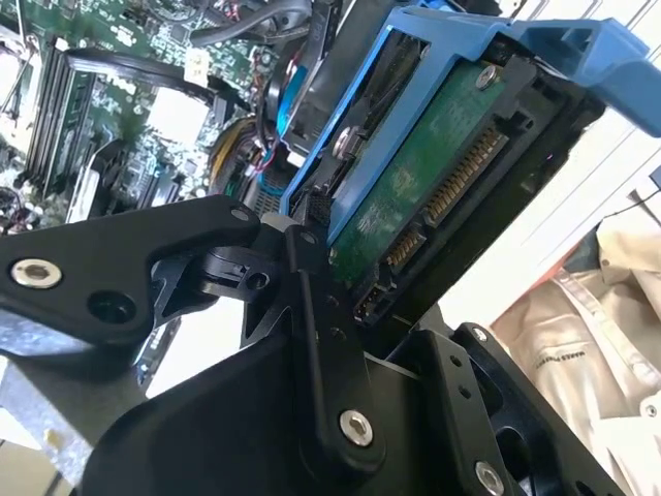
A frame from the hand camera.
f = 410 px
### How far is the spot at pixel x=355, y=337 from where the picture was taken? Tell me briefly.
Approximately 8.3 cm.

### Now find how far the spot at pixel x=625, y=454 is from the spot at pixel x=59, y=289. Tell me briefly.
Straight line: 68.6 cm.

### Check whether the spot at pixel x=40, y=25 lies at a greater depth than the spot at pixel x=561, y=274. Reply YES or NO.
NO

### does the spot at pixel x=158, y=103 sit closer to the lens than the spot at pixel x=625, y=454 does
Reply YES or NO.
YES

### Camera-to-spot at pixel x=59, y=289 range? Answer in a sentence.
That's 6.2 cm.

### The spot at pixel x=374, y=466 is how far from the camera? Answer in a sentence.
That's 6.0 cm.

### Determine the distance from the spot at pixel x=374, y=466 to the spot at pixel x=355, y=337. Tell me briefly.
Close to 2.7 cm.

